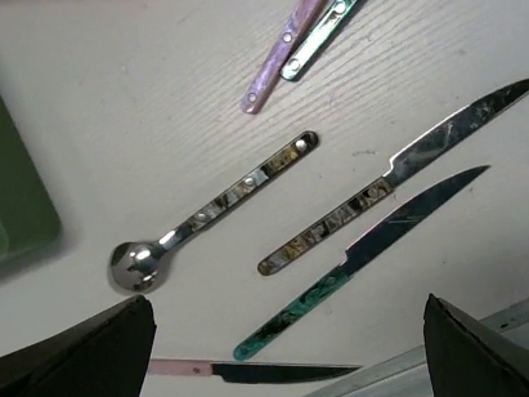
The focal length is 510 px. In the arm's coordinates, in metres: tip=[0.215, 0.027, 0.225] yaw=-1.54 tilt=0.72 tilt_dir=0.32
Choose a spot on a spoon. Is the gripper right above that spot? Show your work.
Spoon: at (135, 264)
Going straight down, the gripper lands at: (377, 217)
Gap right in the picture ≈ -0.191 m
Gap up in the picture ≈ -0.045 m
Picture right, in the arm's axes = (cos(yaw), sin(yaw)) = (cos(-1.54), sin(-1.54)) = (0.031, -1.000)
Picture up, in the arm's axes = (-sin(yaw), cos(yaw)) = (1.000, 0.031)
Move = gap right * picture right + gap up * picture up = -0.191 * (0.031, -1.000) + (-0.045) * (1.000, 0.031) = (-0.051, 0.190) m
New position = tip + move = (0.215, 0.027) + (-0.051, 0.190) = (0.164, 0.217) m
Distance to move = sqrt((-0.051)^2 + 0.190^2) = 0.197 m
Lined up (within 0.02 m)? 0.197 >= 0.02, so no
